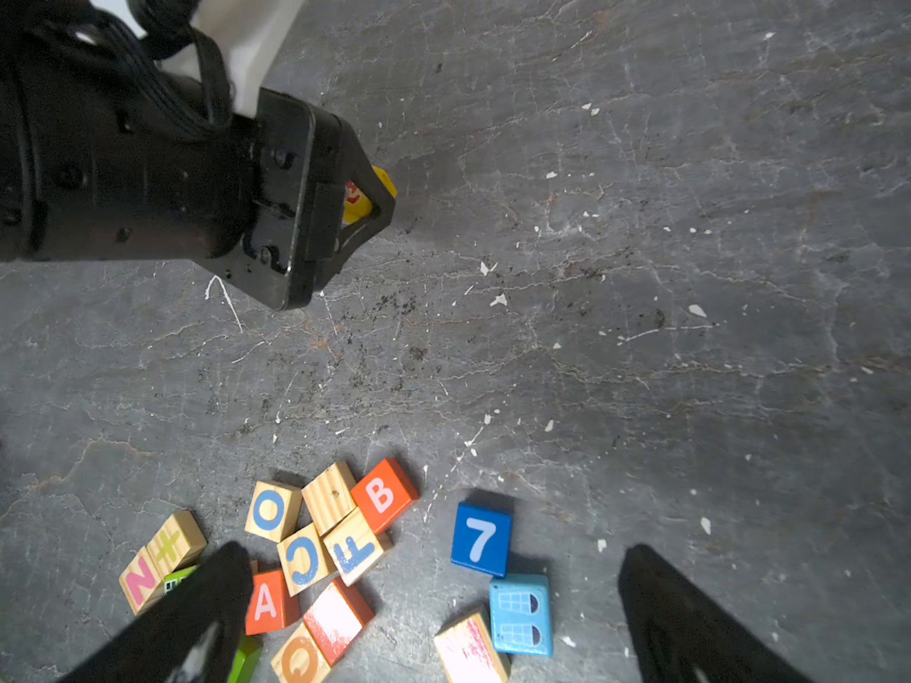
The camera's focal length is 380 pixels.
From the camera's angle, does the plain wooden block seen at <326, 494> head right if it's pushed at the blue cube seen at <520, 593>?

yes

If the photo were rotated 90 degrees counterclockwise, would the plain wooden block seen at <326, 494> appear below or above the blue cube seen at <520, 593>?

below

